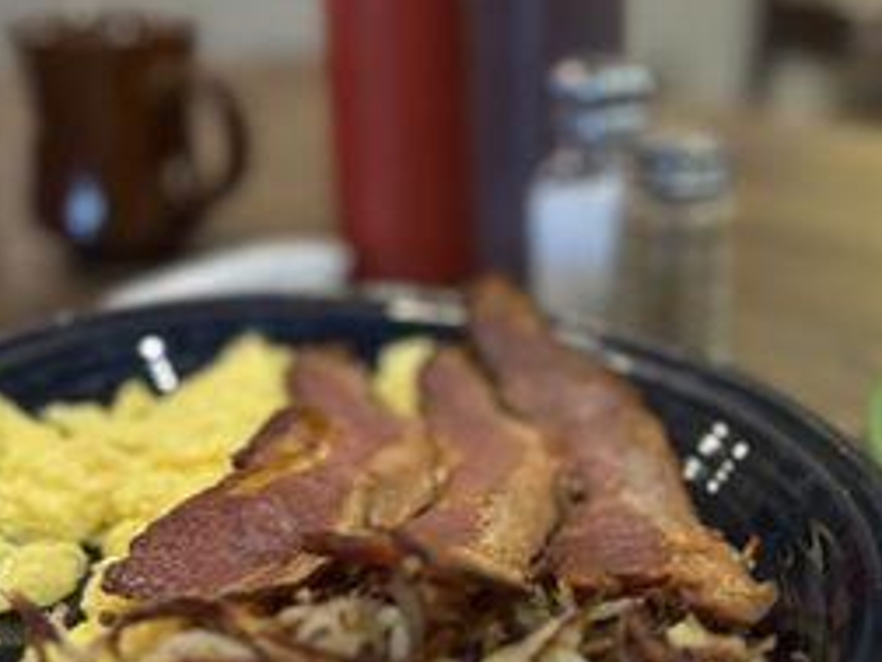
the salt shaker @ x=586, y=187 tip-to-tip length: 0.085 m
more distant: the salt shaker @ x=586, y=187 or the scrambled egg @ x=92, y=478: the salt shaker
